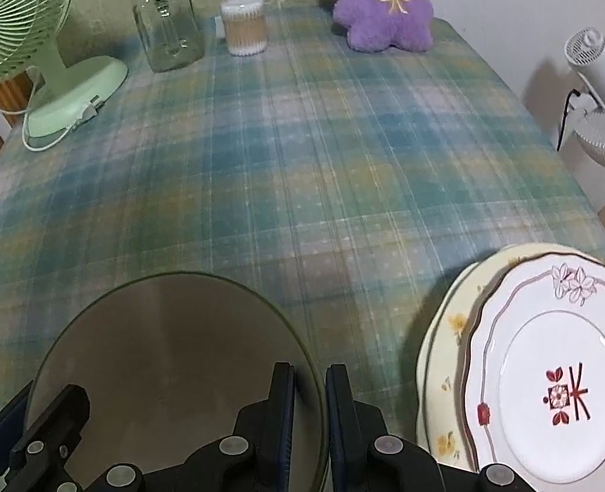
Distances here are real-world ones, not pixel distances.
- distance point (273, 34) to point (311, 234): 35.3 cm
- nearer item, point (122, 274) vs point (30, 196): point (122, 274)
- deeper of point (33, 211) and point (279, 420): point (33, 211)
